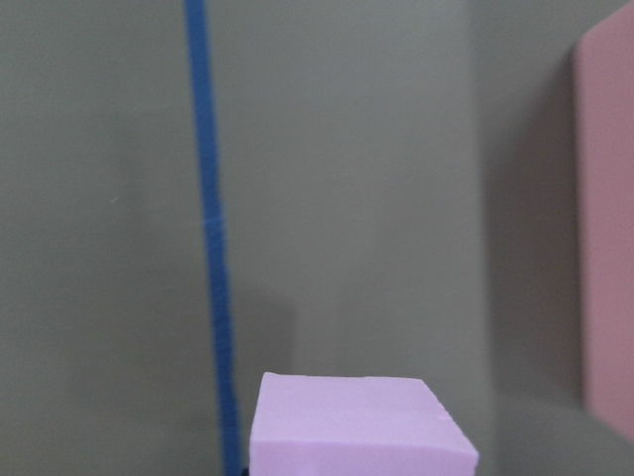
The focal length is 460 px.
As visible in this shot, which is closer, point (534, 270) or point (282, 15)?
point (282, 15)

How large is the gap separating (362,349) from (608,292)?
0.417 ft

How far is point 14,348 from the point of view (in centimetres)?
21.5

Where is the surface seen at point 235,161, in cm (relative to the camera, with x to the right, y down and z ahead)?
(-4.1, -3.9, 22.9)

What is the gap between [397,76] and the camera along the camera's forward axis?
9.49 inches

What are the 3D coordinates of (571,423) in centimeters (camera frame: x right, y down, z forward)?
(14.6, 10.6, 26.3)

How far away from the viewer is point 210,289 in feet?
0.75

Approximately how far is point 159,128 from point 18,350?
0.12 metres

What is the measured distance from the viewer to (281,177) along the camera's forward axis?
9.18 inches

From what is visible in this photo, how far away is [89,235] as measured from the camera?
0.22 metres

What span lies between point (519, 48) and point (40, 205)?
25.8cm

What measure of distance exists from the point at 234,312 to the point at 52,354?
8.7cm

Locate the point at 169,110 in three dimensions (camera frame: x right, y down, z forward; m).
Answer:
(-0.071, -0.062, 0.222)

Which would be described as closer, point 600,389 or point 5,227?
point 5,227

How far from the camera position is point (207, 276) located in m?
0.23

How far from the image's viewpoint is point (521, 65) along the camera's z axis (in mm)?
251

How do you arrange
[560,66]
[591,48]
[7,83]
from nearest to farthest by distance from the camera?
1. [7,83]
2. [591,48]
3. [560,66]

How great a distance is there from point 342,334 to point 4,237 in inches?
6.64

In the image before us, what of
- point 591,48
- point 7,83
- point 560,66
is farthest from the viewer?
point 560,66

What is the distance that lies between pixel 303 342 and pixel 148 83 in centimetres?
14.9

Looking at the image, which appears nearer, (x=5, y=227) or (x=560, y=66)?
(x=5, y=227)

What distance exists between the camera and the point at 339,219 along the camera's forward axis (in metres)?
0.24

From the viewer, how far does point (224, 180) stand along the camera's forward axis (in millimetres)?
228
